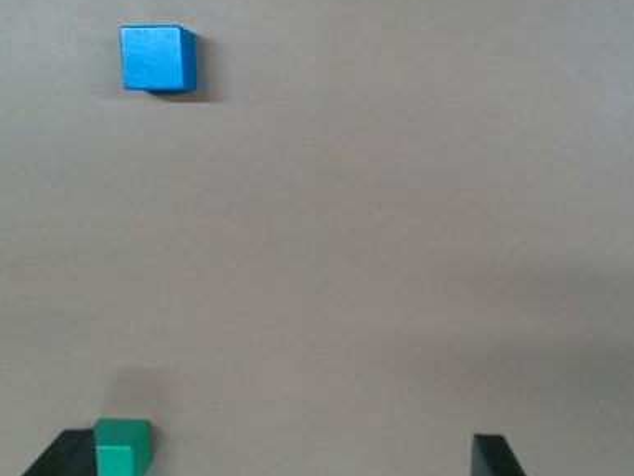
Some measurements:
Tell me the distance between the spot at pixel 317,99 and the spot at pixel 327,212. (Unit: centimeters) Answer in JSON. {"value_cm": 9.9}
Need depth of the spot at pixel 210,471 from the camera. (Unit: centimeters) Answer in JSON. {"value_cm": 63.2}
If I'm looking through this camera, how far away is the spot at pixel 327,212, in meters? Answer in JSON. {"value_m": 0.573}
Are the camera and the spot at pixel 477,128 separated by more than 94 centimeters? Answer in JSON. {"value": false}
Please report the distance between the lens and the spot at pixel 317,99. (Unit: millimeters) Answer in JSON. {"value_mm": 552}
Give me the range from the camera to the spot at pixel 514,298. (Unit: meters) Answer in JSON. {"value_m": 0.582}
